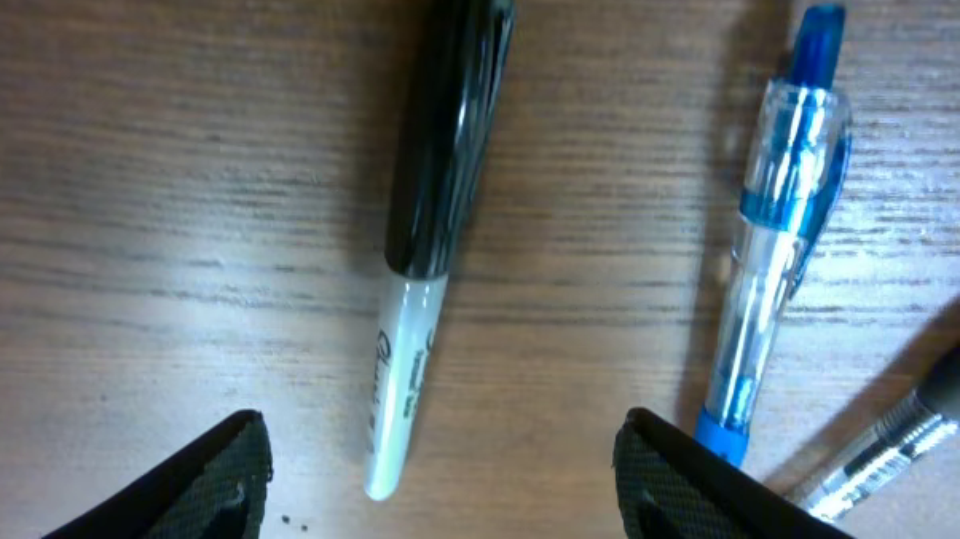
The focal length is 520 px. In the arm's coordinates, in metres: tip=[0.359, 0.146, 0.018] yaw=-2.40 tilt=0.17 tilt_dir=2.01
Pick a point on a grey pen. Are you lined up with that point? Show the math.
Grey pen: pixel (916, 426)
Where the gripper would land: (454, 333)
Error right in the picture ≈ 0.108 m
Error up in the picture ≈ -0.019 m
Picture right, in the arm's axes = (cos(yaw), sin(yaw)) = (cos(-2.40), sin(-2.40)) = (-0.737, -0.675)
Picture up, in the arm's axes = (-sin(yaw), cos(yaw)) = (0.675, -0.737)
Move = error right * picture right + error up * picture up = 0.108 * (-0.737, -0.675) + (-0.019) * (0.675, -0.737) = (-0.092, -0.059) m
Target = tip + move = (0.359, 0.146) + (-0.092, -0.059) = (0.267, 0.087) m
Length of the move = sqrt((-0.092)^2 + (-0.059)^2) = 0.109 m
Lined up (within 0.02 m)? 0.109 >= 0.02, so no
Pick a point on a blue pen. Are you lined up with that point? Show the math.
Blue pen: pixel (798, 161)
Where the gripper would land: (454, 333)
Error right in the picture ≈ 0.052 m
Error up in the picture ≈ 0.048 m
Picture right, in the arm's axes = (cos(yaw), sin(yaw)) = (cos(-2.40), sin(-2.40)) = (-0.737, -0.675)
Picture up, in the arm's axes = (-sin(yaw), cos(yaw)) = (0.675, -0.737)
Move = error right * picture right + error up * picture up = 0.052 * (-0.737, -0.675) + 0.048 * (0.675, -0.737) = (-0.006, -0.070) m
Target = tip + move = (0.359, 0.146) + (-0.006, -0.070) = (0.353, 0.076) m
Length of the move = sqrt((-0.006)^2 + (-0.070)^2) = 0.070 m
Lined up (within 0.02 m)? 0.070 >= 0.02, so no
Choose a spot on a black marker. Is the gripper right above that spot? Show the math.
Black marker: pixel (461, 55)
Where the gripper would land: (454, 333)
Error right in the picture ≈ 0.001 m
Error up in the picture ≈ 0.063 m
Picture right, in the arm's axes = (cos(yaw), sin(yaw)) = (cos(-2.40), sin(-2.40)) = (-0.737, -0.675)
Picture up, in the arm's axes = (-sin(yaw), cos(yaw)) = (0.675, -0.737)
Move = error right * picture right + error up * picture up = 0.001 * (-0.737, -0.675) + 0.063 * (0.675, -0.737) = (0.042, -0.047) m
Target = tip + move = (0.359, 0.146) + (0.042, -0.047) = (0.401, 0.099) m
Length of the move = sqrt(0.042^2 + (-0.047)^2) = 0.063 m
Lined up (within 0.02 m)? 0.063 >= 0.02, so no
